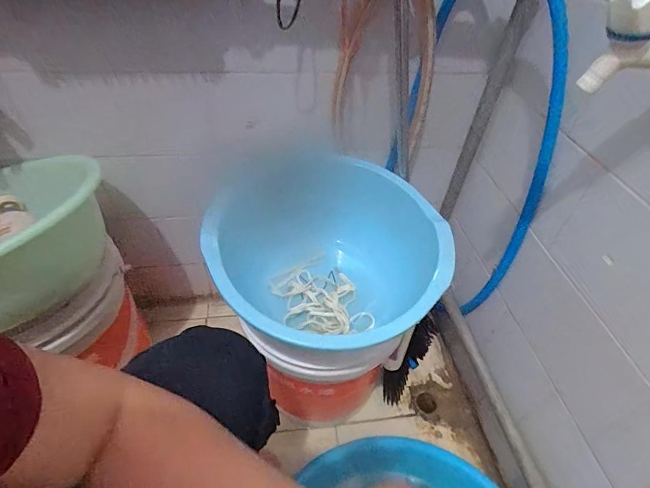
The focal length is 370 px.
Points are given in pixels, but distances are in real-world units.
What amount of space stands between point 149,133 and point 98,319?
0.418 meters

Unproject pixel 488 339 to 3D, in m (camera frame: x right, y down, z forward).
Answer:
(0.326, 0.191, 0.746)

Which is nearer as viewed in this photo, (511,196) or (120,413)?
(120,413)

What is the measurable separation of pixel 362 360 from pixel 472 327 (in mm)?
325

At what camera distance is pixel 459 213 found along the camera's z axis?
0.788 metres

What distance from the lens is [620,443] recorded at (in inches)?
18.40

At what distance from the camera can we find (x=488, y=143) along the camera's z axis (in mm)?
696

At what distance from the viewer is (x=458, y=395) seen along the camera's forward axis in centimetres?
85.3

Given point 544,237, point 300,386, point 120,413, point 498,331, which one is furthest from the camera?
point 498,331

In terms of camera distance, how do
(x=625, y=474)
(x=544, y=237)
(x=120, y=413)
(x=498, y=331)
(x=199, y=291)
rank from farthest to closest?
(x=199, y=291) → (x=498, y=331) → (x=544, y=237) → (x=625, y=474) → (x=120, y=413)

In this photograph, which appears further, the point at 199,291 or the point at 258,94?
the point at 199,291

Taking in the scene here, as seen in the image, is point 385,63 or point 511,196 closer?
point 385,63

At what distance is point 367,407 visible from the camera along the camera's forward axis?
2.692ft

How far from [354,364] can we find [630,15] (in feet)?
1.617

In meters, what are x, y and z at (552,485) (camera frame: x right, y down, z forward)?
(0.350, 0.371, 0.572)

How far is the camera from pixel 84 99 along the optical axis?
703mm

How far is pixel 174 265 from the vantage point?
90.9cm

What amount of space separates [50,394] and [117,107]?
0.649 meters

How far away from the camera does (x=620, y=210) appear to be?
0.449 meters

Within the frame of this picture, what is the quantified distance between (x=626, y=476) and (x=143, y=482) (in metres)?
0.550

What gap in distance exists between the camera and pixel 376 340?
46.6cm

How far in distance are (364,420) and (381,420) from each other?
0.123 feet

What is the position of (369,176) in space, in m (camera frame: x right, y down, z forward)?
(0.080, -0.120, 0.659)
